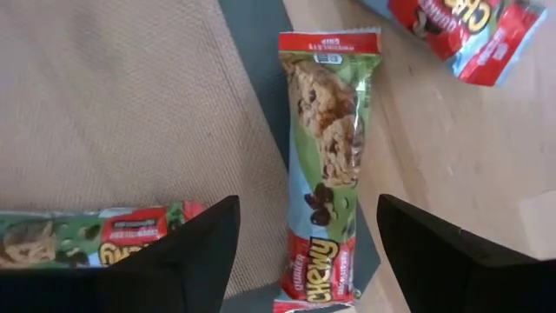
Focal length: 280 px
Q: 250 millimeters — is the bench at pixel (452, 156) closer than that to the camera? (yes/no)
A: yes
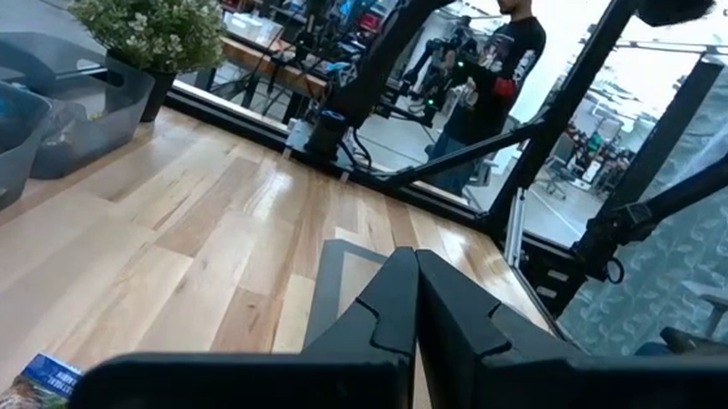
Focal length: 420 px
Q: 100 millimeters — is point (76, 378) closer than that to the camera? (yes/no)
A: no
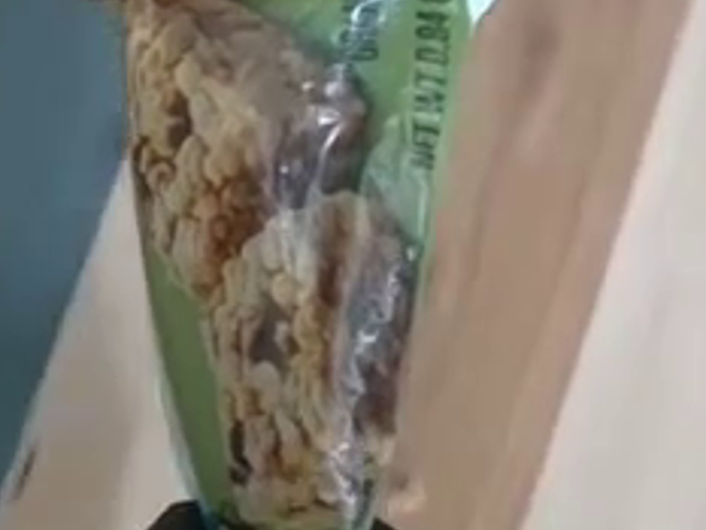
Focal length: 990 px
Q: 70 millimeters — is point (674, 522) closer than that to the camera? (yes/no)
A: no
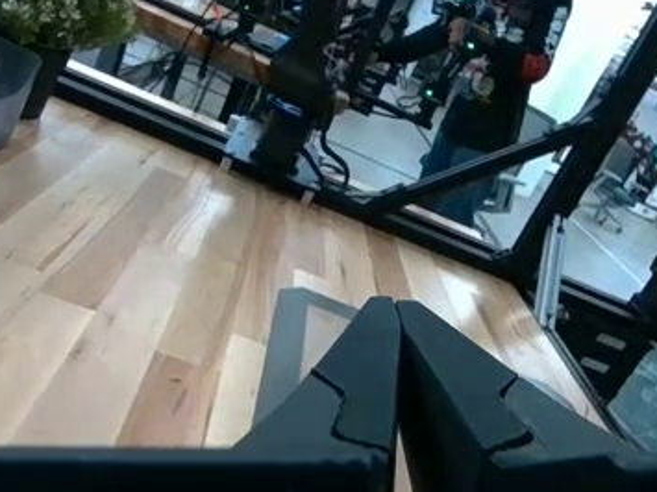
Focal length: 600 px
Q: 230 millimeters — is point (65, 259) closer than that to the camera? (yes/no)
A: no
